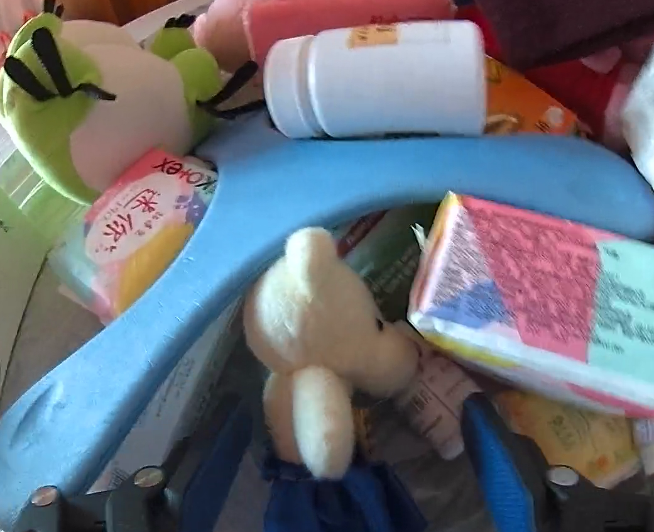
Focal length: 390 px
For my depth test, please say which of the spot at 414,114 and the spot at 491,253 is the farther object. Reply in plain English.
The spot at 414,114 lies farther out.

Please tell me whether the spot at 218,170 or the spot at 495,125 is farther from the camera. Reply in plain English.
Probably the spot at 218,170.

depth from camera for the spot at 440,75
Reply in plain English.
Somewhere near 11.0 cm.

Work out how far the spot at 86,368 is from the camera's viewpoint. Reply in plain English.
9.6 cm, roughly.

